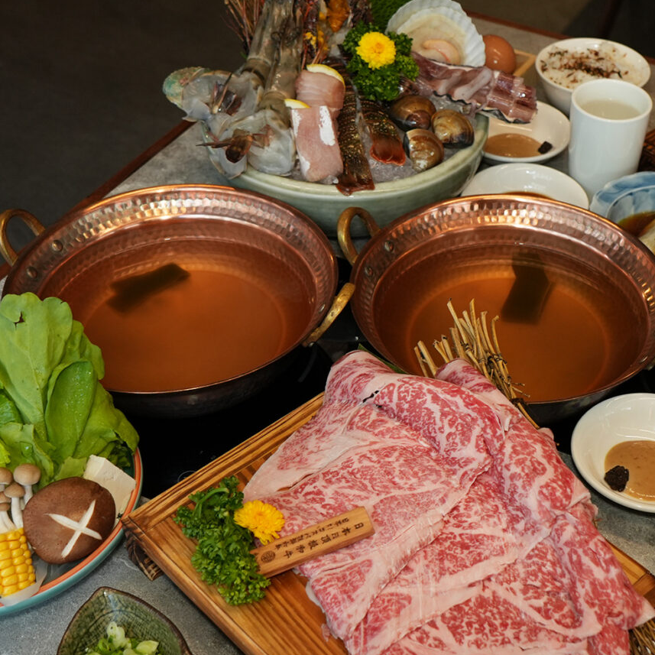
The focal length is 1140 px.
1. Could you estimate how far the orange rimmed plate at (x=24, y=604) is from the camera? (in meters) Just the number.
0.710
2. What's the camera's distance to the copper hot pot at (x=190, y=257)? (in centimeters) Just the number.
90.0
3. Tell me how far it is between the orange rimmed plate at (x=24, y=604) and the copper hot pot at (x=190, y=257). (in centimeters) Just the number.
30.8
